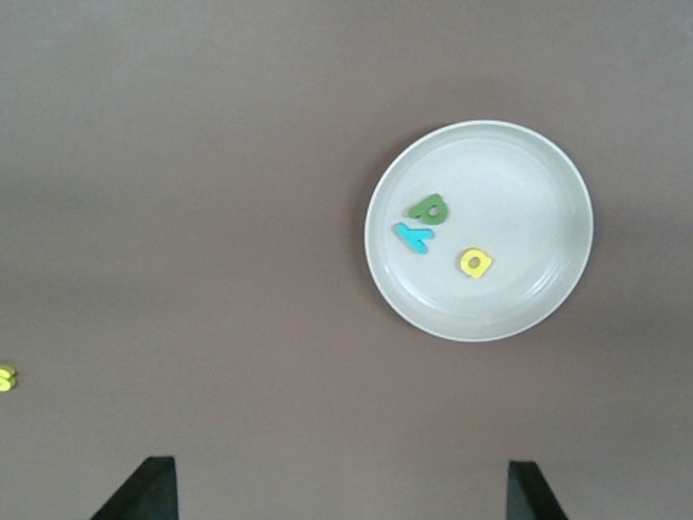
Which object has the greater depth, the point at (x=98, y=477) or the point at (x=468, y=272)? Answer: point at (x=98, y=477)
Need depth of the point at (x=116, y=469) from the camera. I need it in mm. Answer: 606
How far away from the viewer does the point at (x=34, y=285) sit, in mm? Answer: 551
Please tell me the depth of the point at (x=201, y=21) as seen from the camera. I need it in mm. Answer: 471
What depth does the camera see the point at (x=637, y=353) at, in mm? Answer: 526
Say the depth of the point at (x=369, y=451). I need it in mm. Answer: 579
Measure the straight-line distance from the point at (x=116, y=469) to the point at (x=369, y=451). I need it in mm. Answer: 270
